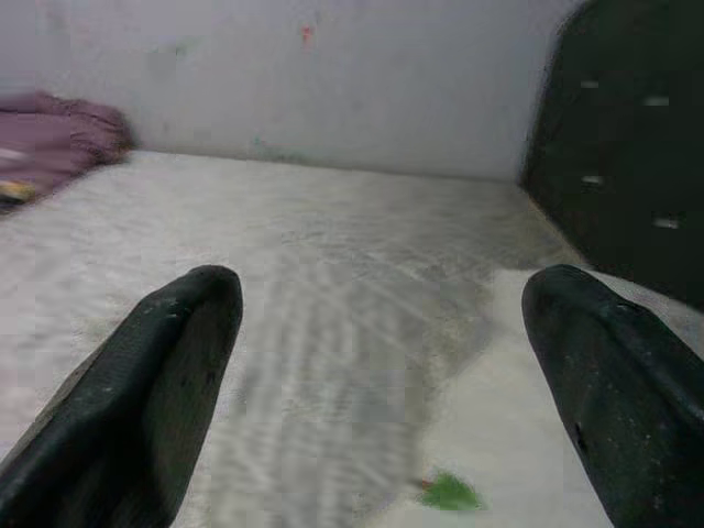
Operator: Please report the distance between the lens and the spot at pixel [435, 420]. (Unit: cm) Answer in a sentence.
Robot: In this image, the depth of the spot at pixel [435, 420] is roughly 43.4 centimetres.
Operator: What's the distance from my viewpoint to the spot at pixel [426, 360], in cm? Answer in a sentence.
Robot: The distance between the lens and the spot at pixel [426, 360] is 65.5 centimetres.
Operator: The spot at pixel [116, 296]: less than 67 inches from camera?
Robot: yes
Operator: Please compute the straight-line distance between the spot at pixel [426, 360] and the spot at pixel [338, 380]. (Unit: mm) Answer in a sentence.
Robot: The distance from the spot at pixel [426, 360] to the spot at pixel [338, 380] is 136 millimetres.
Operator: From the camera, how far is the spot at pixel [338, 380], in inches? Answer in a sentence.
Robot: In this image, the depth of the spot at pixel [338, 380] is roughly 23.8 inches.
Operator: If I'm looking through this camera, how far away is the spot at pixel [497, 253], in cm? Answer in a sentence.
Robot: From where the picture was taken, the spot at pixel [497, 253] is about 95.7 centimetres away.
